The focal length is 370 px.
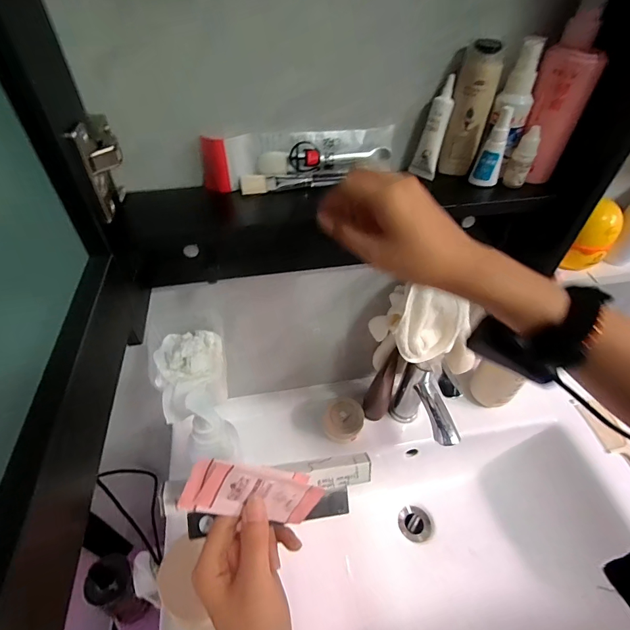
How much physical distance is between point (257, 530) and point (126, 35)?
382 millimetres

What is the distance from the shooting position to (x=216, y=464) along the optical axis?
246 mm

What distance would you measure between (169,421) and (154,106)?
33.3 cm

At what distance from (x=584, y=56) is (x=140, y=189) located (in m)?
0.411

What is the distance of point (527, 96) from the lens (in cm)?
34.2

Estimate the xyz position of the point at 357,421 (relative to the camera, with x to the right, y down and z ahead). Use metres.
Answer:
(0.070, 0.174, 0.614)

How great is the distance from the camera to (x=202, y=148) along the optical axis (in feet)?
1.160

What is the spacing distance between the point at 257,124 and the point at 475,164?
218 mm

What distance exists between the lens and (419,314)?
19.04 inches

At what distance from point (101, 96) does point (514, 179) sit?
0.385 metres

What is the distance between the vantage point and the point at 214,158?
35.4 centimetres

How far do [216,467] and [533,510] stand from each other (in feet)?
2.011

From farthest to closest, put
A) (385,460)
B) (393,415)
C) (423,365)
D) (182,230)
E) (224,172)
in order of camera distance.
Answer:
(385,460) → (393,415) → (423,365) → (182,230) → (224,172)

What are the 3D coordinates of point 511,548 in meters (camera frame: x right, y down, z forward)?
(0.327, 0.388, 0.621)

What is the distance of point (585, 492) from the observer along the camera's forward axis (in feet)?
1.919

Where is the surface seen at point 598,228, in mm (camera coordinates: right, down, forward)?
(316, -97, 418)

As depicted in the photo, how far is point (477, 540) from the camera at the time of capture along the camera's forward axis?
0.645 meters

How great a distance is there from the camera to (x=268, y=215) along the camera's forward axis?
0.400 metres

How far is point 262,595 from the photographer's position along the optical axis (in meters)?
0.243

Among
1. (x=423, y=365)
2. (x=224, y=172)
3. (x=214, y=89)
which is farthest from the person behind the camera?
(x=423, y=365)

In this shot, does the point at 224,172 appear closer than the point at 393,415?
Yes

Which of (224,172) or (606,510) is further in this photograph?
(606,510)

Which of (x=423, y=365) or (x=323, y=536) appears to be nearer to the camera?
(x=423, y=365)
